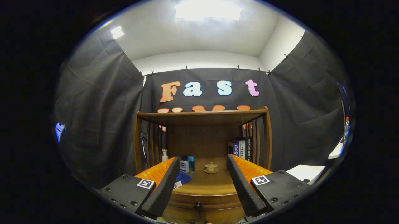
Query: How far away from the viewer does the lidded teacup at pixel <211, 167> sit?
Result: Maybe 58.7 cm.
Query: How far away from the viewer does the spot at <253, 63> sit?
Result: Maybe 211.0 cm.
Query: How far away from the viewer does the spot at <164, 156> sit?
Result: Maybe 61.1 cm.
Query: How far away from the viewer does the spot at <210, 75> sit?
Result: Maybe 147.1 cm.
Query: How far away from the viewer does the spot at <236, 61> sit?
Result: Maybe 210.4 cm.
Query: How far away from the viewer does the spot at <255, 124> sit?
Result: Maybe 50.7 cm.
